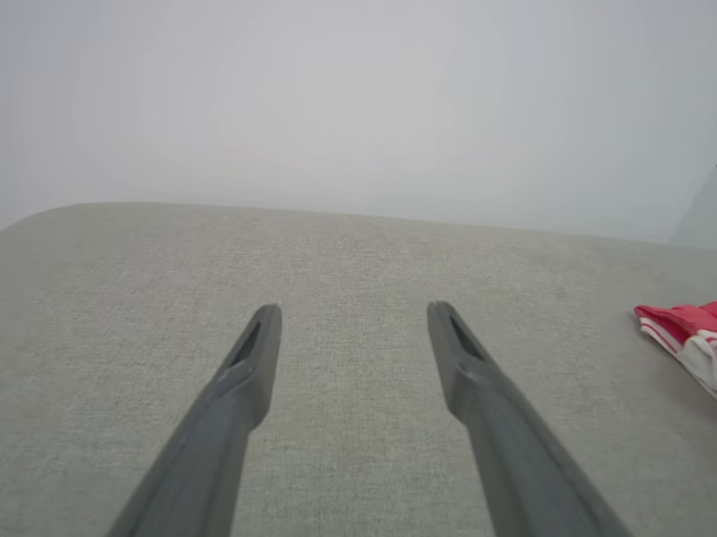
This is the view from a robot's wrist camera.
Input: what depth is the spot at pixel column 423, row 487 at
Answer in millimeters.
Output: 181 mm
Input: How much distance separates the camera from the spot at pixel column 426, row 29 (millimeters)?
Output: 456 mm
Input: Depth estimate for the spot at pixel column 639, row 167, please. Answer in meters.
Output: 0.614 m
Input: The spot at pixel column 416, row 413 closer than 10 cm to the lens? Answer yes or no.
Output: no
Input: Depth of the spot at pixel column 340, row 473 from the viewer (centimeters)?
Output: 18.2 cm
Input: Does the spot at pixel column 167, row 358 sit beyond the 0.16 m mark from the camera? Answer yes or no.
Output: yes
